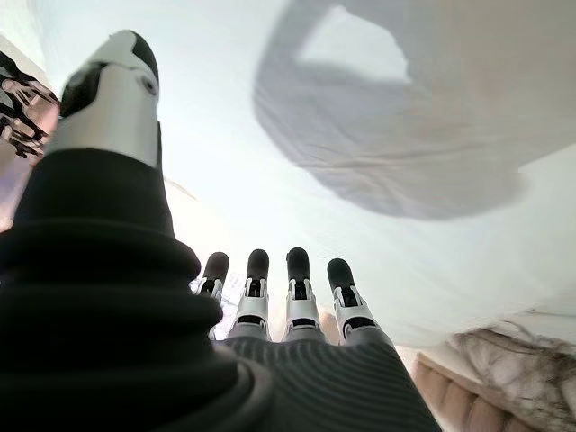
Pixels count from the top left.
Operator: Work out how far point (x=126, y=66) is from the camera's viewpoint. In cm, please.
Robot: 6.2
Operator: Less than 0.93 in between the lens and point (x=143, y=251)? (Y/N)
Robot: N
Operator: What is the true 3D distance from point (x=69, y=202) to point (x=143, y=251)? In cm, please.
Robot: 1.6
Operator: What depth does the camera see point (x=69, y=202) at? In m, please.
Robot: 0.049
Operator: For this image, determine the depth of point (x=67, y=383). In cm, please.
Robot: 4.0
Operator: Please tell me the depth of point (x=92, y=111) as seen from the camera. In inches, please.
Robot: 2.2
